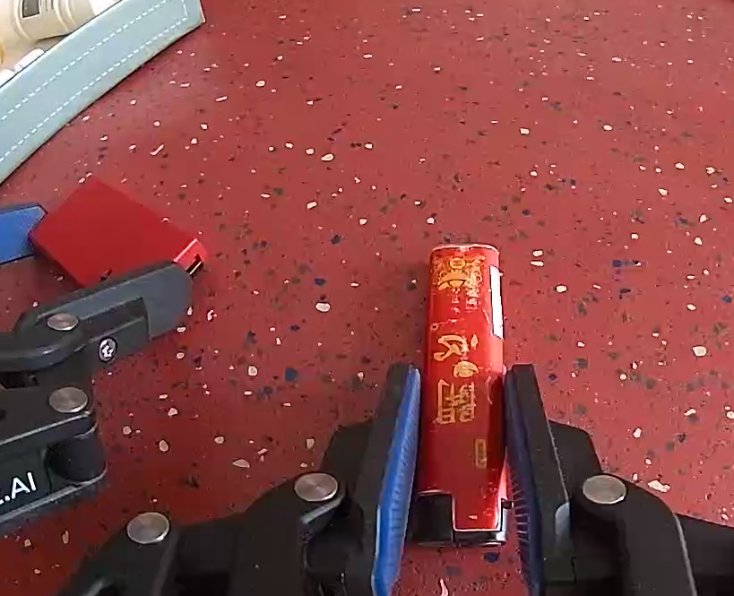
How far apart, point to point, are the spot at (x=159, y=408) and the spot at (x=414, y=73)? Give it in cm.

15.5 centimeters

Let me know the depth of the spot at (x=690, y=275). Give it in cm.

13.9 centimeters

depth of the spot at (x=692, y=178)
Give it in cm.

16.0 centimeters

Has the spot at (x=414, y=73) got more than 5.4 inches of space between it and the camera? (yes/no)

Yes

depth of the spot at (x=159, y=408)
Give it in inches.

5.5 inches

